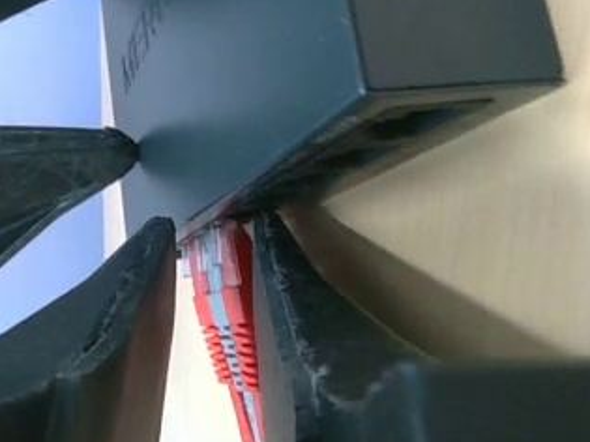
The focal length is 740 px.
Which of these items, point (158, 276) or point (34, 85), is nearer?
point (158, 276)

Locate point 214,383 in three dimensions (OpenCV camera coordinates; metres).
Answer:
(-0.026, 0.052, 0.246)

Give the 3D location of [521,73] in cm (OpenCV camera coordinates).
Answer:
(2.5, -1.6, 8.3)

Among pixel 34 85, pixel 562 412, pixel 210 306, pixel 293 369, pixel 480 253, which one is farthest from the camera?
pixel 34 85

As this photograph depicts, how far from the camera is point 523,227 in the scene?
92 millimetres

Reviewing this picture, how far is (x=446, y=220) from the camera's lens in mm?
107

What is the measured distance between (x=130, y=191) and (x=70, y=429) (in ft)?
0.48

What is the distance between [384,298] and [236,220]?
0.146 feet

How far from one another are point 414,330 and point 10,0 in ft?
0.64

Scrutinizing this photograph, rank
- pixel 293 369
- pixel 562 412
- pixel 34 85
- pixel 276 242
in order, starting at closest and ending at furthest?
pixel 562 412
pixel 293 369
pixel 276 242
pixel 34 85

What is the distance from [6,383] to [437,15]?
59mm

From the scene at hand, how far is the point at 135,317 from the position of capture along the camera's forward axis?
103 millimetres

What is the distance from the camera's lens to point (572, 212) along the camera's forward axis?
0.08m

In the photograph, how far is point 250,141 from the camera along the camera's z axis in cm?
11.4

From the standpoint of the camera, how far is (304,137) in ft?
0.31

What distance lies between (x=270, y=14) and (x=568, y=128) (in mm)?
42

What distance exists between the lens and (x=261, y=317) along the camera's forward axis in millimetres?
140

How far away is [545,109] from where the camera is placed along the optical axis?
0.282 ft

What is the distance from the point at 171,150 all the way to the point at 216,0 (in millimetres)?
47

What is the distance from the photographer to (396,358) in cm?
8.3

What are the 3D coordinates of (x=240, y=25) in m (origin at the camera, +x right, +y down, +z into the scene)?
(-0.008, -0.030, 0.112)

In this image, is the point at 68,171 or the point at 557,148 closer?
the point at 557,148

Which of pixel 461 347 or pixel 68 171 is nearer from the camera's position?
pixel 461 347
